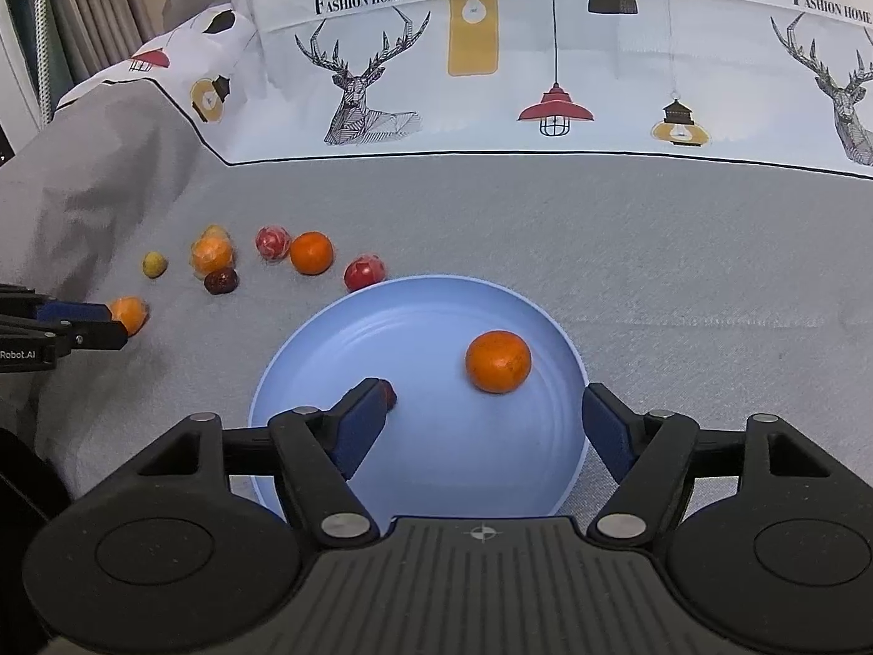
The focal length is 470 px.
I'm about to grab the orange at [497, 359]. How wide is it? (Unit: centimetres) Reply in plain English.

Around 3.8 cm across.

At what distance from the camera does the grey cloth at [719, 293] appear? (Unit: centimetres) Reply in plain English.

30.9 cm or so.

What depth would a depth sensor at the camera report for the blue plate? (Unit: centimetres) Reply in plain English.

The blue plate sits about 25.2 cm away.

